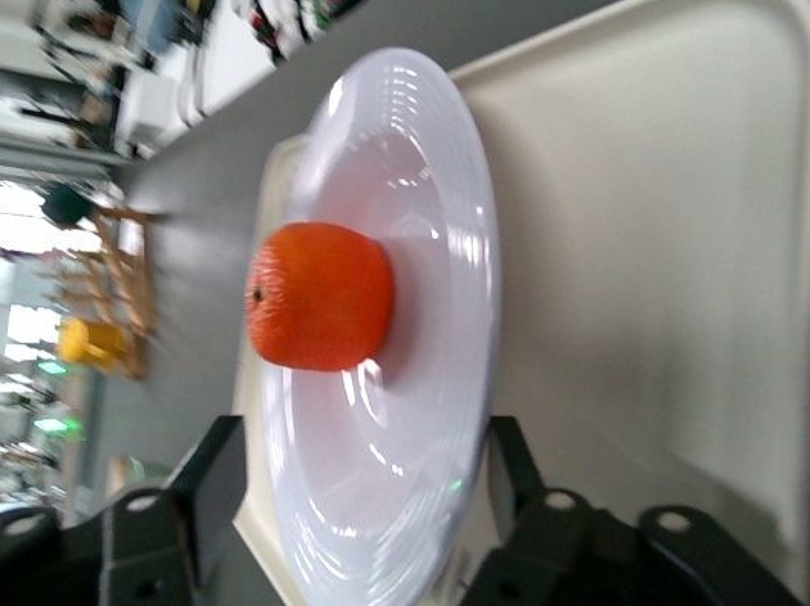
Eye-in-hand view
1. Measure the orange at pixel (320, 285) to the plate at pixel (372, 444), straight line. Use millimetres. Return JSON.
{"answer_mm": 78}
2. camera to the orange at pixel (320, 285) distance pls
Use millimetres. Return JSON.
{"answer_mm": 243}
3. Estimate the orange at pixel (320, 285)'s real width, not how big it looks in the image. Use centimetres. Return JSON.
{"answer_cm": 6.5}
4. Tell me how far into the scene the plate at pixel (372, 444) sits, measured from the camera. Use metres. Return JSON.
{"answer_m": 0.263}
